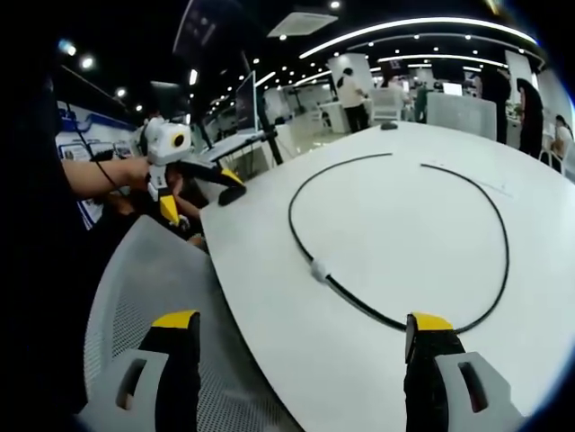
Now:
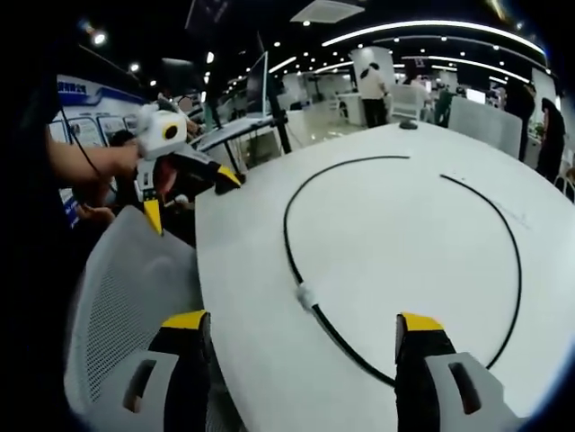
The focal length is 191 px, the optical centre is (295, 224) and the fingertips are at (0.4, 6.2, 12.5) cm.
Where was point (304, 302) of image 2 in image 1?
[318, 275]
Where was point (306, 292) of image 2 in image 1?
[318, 266]
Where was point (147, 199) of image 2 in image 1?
[163, 196]
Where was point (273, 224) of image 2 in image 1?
[279, 222]
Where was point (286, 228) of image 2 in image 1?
[291, 223]
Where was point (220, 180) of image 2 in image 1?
[225, 182]
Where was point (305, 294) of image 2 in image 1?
[317, 268]
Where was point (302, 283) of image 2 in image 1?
[313, 261]
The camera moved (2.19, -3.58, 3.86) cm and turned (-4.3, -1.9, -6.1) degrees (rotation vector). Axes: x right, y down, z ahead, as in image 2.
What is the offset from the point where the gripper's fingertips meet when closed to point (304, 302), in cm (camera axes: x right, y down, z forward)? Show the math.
Same point in image 1: (318, 275)
Lens distortion: too large to triangulate
Depth by eye ≈ 21.0 cm
Right of the camera ≈ 1.0 cm
Down from the camera ≈ 9.2 cm
From the fingertips = (right, down, depth) − fingertips = (1.0, 9.2, 21.0) − (0.4, 6.2, 12.5) = (0.6, 3.0, 8.5) cm
Would the fingertips close on that exact spot? no
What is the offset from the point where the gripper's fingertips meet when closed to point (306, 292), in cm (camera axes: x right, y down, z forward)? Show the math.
Same point in image 1: (318, 266)
Lens distortion: small
Corrected for the turn = (318, 266) rotated by (4.3, 1.9, 6.1) degrees = (320, 254)
Parallax in y = 254 − 292 = -38 px
Pixels from centre = 254 − 224 = 30 px
Depth = (focal length × move down − pixels from centre × move ahead) ÷ parallax = (191 × (-3.58) − 30 × 3.86) ÷ (-38) = (-683.78 − 115.8) ÷ (-38) = -799.58 ÷ (-38) = 21.0 cm
Right of the camera ≈ 1.3 cm
Down from the camera ≈ 7.9 cm
From the fingertips = (right, down, depth) − fingertips = (1.3, 7.9, 21.0) − (0.4, 6.2, 12.5) = (0.9, 1.7, 8.5) cm
Would the fingertips close on that exact spot? no
